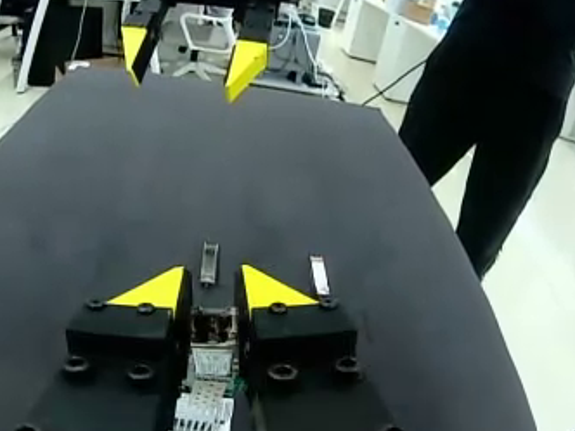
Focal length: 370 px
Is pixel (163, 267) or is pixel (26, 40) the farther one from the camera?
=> Pixel (26, 40).
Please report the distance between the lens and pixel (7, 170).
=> 0.38 m.
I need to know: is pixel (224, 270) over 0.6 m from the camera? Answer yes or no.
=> No.
